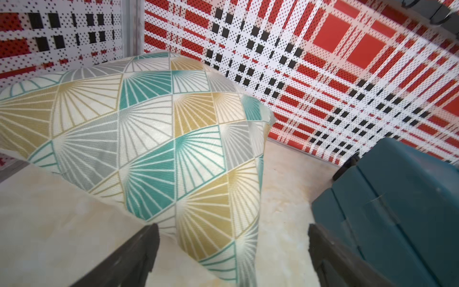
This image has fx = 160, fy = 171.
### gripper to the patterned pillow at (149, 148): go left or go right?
left

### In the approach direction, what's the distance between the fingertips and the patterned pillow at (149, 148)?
4.6 inches

